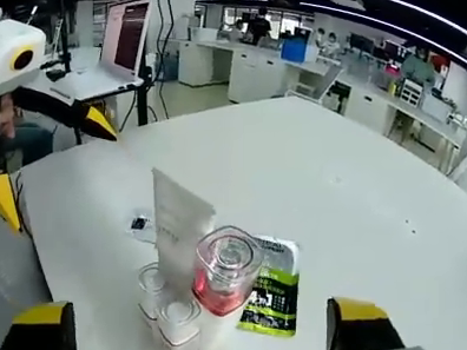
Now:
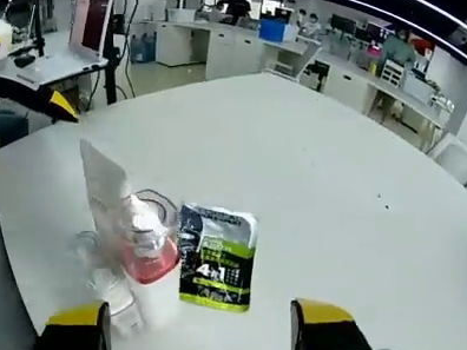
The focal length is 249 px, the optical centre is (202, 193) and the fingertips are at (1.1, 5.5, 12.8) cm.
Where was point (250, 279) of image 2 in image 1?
[295, 305]
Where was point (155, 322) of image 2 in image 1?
[207, 348]
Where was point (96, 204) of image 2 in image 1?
[164, 234]
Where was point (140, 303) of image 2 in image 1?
[203, 332]
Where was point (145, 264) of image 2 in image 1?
[222, 298]
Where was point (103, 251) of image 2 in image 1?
[174, 284]
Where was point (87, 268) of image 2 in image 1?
[158, 301]
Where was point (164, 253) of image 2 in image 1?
[241, 288]
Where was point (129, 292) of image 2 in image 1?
[196, 323]
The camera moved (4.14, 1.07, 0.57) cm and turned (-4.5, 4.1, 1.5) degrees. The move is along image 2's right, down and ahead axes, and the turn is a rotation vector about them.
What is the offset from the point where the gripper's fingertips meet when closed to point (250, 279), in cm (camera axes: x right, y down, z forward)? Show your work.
In image 1: (295, 305)
Lens distortion: too large to triangulate
Depth by eye ≈ 28.9 cm
Right of the camera ≈ 5.9 cm
Down from the camera ≈ 10.6 cm
From the fingertips = (right, down, depth) - fingertips = (5.9, 10.6, 28.9) - (1.1, 5.5, 12.8) = (4.8, 5.1, 16.1) cm
Is that point where the fingertips would close? no
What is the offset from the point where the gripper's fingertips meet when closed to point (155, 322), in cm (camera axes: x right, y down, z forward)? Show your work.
In image 1: (207, 348)
Lens distortion: too large to triangulate
Depth by eye ≈ 23.0 cm
Right of the camera ≈ -4.9 cm
Down from the camera ≈ 13.4 cm
From the fingertips = (right, down, depth) - fingertips = (-4.9, 13.4, 23.0) - (1.1, 5.5, 12.8) = (-6.0, 7.9, 10.2) cm
Is that point where the fingertips would close? no
